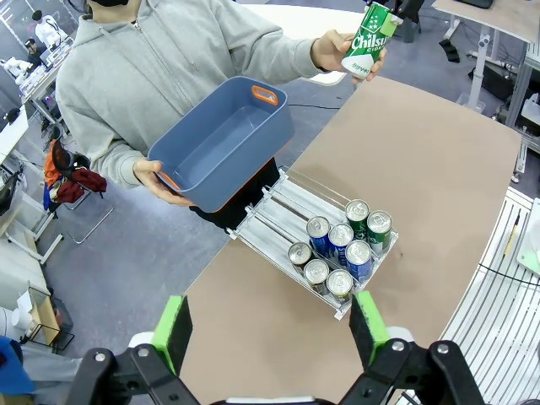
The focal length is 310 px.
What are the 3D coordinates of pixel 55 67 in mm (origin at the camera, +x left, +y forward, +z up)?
(2413, 2542, 1542)

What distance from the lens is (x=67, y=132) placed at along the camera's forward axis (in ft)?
11.46

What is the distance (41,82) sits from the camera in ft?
8.29

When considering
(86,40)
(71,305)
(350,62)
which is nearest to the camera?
(350,62)

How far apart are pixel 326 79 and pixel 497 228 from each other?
2.609 ft

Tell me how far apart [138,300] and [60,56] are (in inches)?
114.32

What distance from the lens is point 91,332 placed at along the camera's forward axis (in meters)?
1.82

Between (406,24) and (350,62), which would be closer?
(350,62)

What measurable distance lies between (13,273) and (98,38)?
2.14 meters

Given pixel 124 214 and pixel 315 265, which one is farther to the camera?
pixel 124 214

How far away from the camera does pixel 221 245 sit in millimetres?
1899

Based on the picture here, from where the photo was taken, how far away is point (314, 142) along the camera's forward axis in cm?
92.9

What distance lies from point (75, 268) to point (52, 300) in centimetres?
35.7

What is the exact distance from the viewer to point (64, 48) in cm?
261.0

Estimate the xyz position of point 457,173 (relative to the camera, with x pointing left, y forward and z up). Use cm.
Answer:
(-52.2, 73.2, 8.9)

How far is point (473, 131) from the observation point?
776mm

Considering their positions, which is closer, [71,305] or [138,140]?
[138,140]

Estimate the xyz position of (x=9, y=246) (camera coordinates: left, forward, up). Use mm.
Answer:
(2244, 1900, -357)

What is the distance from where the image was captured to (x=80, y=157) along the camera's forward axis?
2.20 metres

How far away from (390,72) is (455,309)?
2272mm

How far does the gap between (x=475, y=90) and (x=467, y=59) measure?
3.265 feet

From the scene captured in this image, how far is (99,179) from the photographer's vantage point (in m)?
2.24

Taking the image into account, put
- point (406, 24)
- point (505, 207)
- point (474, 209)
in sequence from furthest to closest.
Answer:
1. point (406, 24)
2. point (505, 207)
3. point (474, 209)
